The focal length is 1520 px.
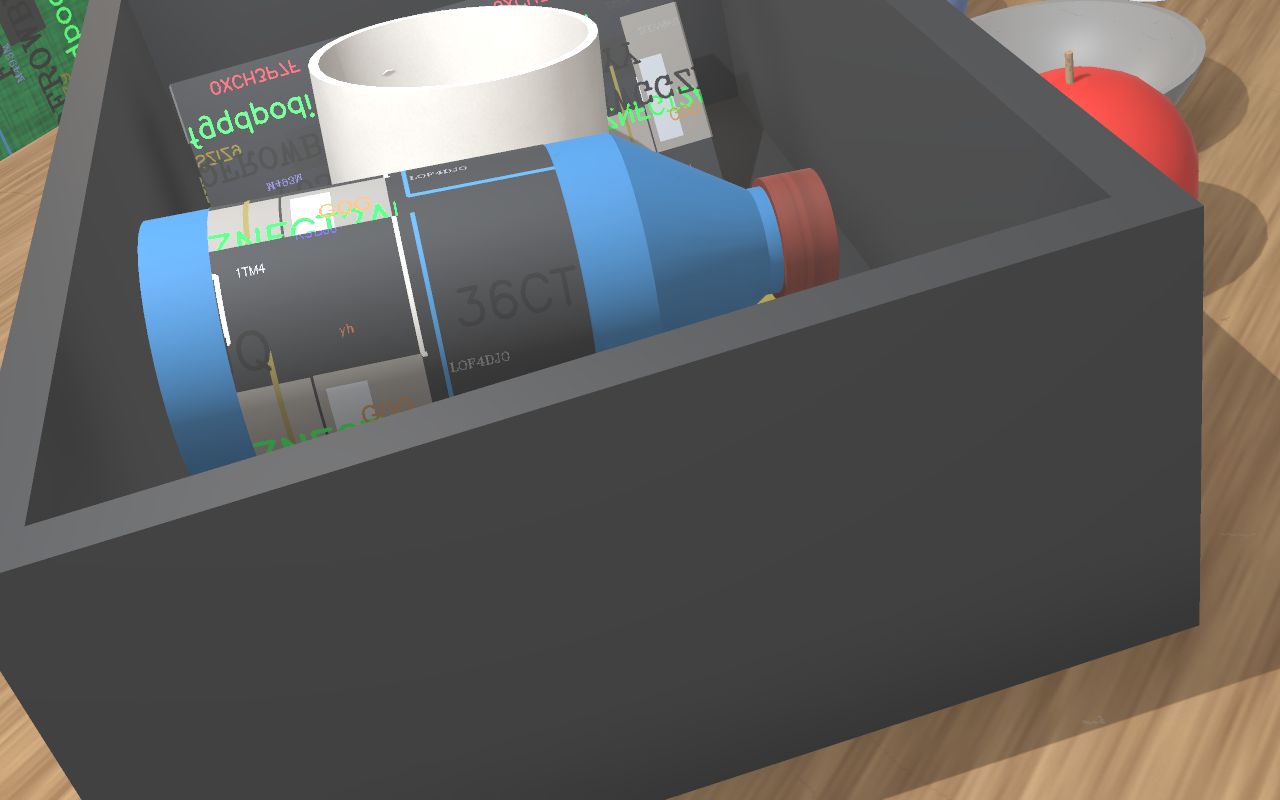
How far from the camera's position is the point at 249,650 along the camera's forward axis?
31.5 centimetres

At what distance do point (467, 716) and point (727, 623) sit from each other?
2.43 inches

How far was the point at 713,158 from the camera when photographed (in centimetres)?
57.3

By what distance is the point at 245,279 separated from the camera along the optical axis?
322 mm

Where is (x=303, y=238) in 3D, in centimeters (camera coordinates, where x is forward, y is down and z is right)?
(32.7, -3.5, -7.3)

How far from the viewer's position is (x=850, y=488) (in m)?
0.33

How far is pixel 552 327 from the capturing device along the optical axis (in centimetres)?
33.0

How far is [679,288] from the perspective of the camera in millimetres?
337

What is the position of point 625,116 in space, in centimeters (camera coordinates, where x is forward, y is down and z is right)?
(56.7, -10.6, -0.5)

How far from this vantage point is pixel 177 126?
620mm

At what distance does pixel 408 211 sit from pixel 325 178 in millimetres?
238

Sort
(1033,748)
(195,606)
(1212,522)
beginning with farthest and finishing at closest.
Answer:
1. (1212,522)
2. (1033,748)
3. (195,606)

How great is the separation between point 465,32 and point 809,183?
0.20m

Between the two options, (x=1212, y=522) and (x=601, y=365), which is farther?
(x=1212, y=522)

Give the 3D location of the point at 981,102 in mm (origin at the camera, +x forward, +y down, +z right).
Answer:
(379, -74, 85)

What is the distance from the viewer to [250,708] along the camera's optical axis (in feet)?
1.06

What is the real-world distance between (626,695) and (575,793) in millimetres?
31

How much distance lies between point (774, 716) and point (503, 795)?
0.218 feet

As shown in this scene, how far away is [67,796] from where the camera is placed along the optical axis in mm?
411

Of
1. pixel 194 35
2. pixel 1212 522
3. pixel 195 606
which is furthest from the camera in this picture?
pixel 194 35

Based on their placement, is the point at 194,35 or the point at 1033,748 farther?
the point at 194,35

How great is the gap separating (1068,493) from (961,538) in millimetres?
26
